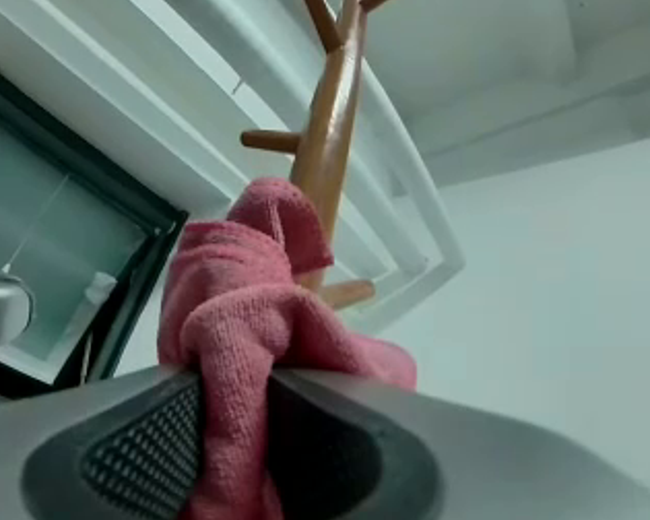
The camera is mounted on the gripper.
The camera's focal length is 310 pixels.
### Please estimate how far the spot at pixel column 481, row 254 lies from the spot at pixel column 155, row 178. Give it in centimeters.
Around 150.1 cm

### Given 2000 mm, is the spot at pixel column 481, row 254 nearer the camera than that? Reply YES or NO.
YES

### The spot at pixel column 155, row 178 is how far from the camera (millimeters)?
Around 905 mm

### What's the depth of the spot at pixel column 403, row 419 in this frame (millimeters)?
Around 76 mm

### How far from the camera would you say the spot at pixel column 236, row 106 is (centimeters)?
Around 87.5 cm

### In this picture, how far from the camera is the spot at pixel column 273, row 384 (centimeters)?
Around 10.0 cm

